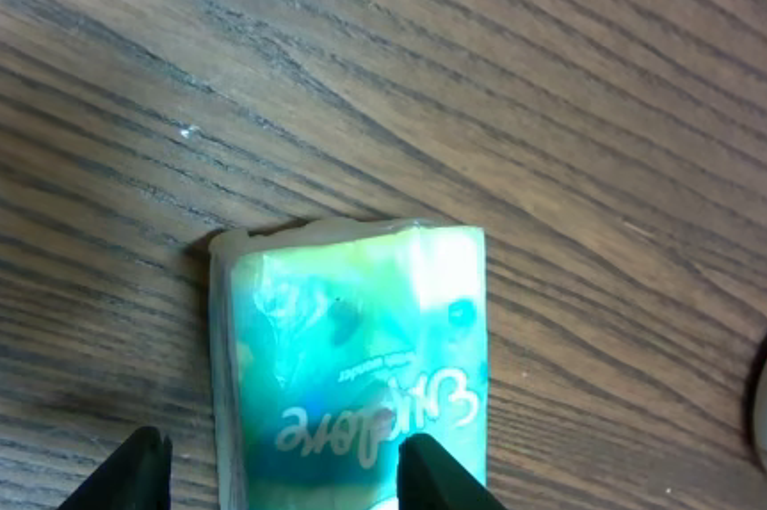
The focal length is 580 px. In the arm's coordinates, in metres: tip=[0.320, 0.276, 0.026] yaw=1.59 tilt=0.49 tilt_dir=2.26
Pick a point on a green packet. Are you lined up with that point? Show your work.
Green packet: at (351, 324)
Spot straight below the gripper: (295, 455)
Error right in the image ~ 0.011 m
Error up in the image ~ 0.021 m
Image right, in the arm's axes = (cos(yaw), sin(yaw)) = (cos(1.59), sin(1.59)) = (-0.019, 1.000)
Image up, in the arm's axes = (-sin(yaw), cos(yaw)) = (-1.000, -0.019)
Move = error right * image right + error up * image up = 0.011 * (-0.019, 1.000) + 0.021 * (-1.000, -0.019) = (-0.021, 0.011) m
New position = tip + move = (0.320, 0.276) + (-0.021, 0.011) = (0.299, 0.287) m
Length of the move = sqrt((-0.021)**2 + 0.011**2) = 0.024 m
Lined up (within 0.02 m)? 0.024 >= 0.02, so no
